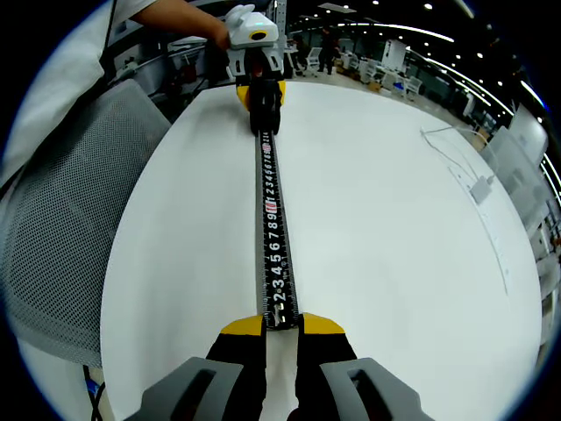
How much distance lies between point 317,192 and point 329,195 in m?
0.013

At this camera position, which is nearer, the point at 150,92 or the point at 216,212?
the point at 216,212

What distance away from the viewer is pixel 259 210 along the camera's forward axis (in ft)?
0.581

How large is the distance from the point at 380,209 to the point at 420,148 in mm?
249

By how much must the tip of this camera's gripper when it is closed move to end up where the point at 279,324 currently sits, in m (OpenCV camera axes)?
(-0.006, 0.006, -0.014)

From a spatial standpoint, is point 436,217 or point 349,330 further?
point 436,217

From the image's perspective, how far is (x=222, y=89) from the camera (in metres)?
0.429

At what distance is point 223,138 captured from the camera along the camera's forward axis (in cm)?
24.4

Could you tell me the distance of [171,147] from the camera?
0.235 metres

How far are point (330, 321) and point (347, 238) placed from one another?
0.305 ft

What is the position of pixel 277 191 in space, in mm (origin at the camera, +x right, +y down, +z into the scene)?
(-5, -31, 186)

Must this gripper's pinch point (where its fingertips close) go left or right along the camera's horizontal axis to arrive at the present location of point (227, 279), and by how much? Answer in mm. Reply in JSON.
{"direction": "left", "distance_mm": 48}

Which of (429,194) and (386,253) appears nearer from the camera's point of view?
(386,253)

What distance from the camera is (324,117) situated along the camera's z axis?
296 mm

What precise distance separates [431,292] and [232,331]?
191 mm

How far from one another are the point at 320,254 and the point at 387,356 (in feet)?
0.371

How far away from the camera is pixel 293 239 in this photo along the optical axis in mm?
162

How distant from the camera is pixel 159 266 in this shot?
0.138 meters

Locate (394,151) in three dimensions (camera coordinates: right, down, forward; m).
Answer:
(0.192, -0.123, 0.262)

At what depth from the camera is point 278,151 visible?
0.748ft

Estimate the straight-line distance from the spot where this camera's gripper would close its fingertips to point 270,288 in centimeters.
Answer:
2.0

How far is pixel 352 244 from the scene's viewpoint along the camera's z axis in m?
0.164

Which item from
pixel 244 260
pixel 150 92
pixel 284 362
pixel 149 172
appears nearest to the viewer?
pixel 284 362

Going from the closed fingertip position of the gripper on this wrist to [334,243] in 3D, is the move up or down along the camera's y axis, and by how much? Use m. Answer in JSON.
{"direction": "up", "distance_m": 0.043}

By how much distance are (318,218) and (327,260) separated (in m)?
0.043

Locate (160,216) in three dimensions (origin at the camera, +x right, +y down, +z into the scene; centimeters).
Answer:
(-12.8, -0.7, 16.6)

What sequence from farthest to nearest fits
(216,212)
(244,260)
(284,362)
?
(216,212) > (244,260) > (284,362)
